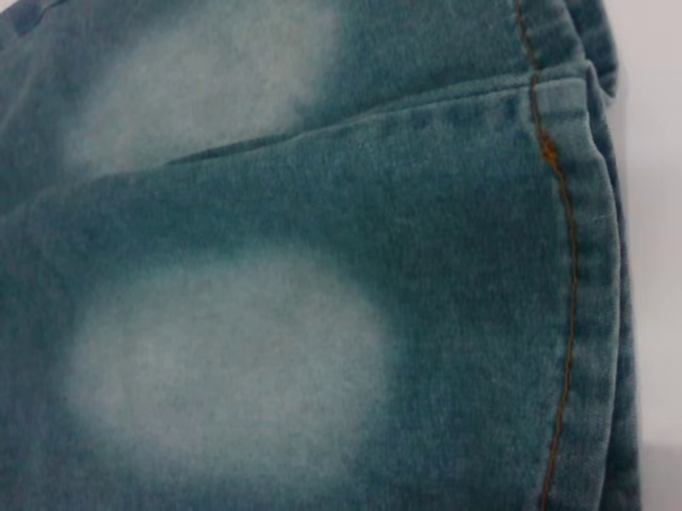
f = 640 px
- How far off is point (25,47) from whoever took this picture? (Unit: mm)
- approx. 408 mm
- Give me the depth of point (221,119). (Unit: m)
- approx. 0.308 m
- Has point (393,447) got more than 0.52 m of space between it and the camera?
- no
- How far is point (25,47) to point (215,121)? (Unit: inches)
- approx. 7.2 in
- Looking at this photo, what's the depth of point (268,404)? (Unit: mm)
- approx. 264 mm
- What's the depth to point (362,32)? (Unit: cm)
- approx. 27.2 cm
